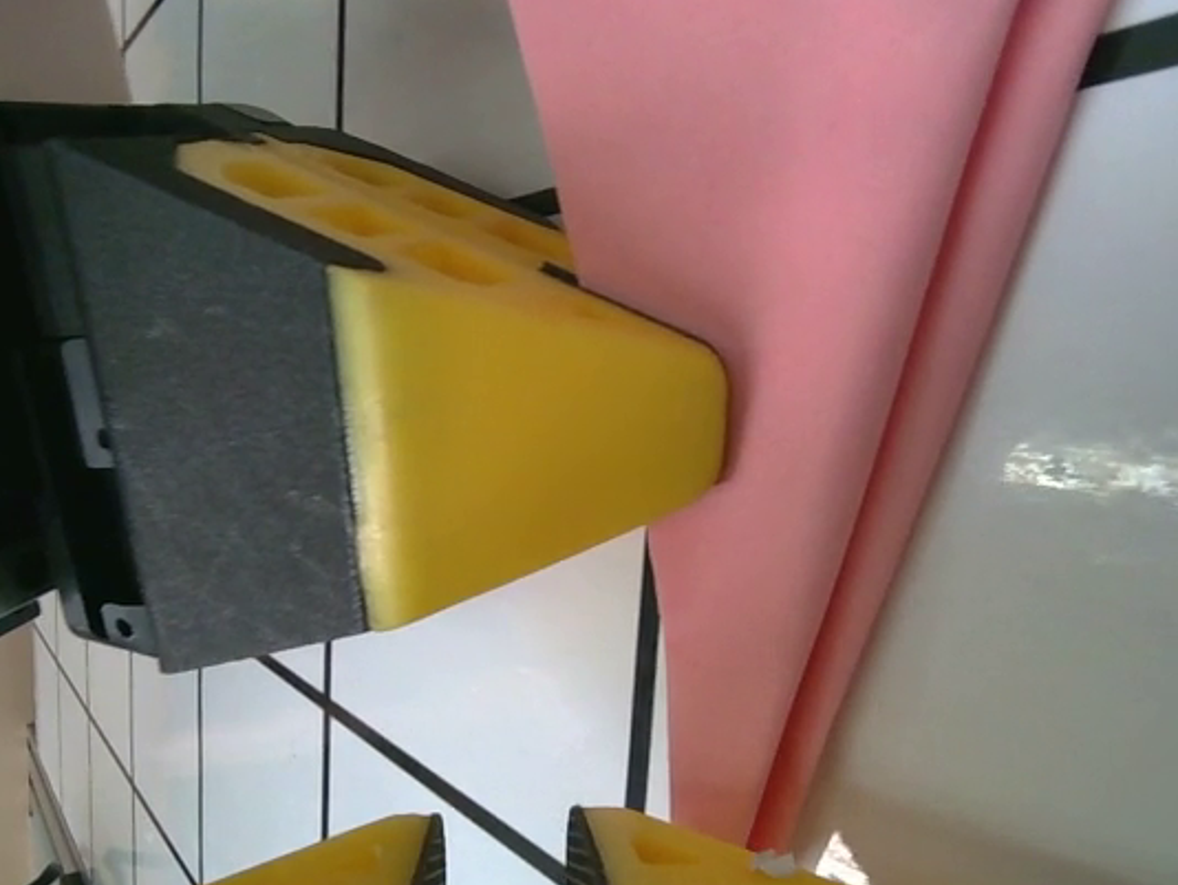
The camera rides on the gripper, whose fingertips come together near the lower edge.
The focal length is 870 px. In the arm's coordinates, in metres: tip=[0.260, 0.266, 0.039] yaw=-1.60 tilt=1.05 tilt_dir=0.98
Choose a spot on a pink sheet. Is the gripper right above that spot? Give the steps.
Pink sheet: at (766, 160)
Spot straight below the gripper: (669, 814)
Offset right in the image ≈ 0.023 m
Offset up in the image ≈ 0.070 m
Image right, in the arm's axes = (cos(yaw), sin(yaw)) = (cos(-1.60), sin(-1.60)) = (-0.029, -1.000)
Image up, in the arm's axes = (-sin(yaw), cos(yaw)) = (1.000, -0.029)
Move = offset right × image right + offset up × image up = 0.023 × (-0.029, -1.000) + 0.070 × (1.000, -0.029) = (0.069, -0.025) m
Goal = tip + move = (0.260, 0.266) + (0.069, -0.025) = (0.329, 0.241) m
Length of the move = √(0.069² + (-0.025)²) = 0.073 m
Lined up (within 0.02 m)? 0.073 ≥ 0.02, so no
